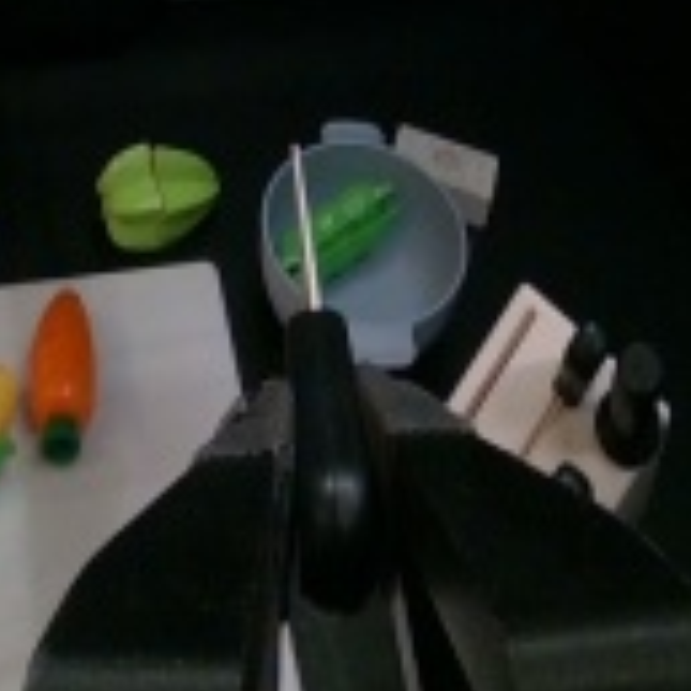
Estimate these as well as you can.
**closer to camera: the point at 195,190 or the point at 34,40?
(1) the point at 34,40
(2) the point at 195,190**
(2) the point at 195,190

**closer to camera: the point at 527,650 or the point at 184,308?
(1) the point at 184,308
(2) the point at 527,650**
(2) the point at 527,650

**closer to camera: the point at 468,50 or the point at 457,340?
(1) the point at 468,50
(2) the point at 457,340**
(2) the point at 457,340

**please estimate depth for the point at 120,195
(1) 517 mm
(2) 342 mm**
(1) 517 mm

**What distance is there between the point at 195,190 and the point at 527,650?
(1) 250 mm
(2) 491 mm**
(2) 491 mm

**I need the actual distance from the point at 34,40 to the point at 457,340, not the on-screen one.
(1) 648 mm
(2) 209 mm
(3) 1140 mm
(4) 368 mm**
(4) 368 mm

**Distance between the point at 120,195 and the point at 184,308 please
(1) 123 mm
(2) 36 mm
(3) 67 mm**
(3) 67 mm

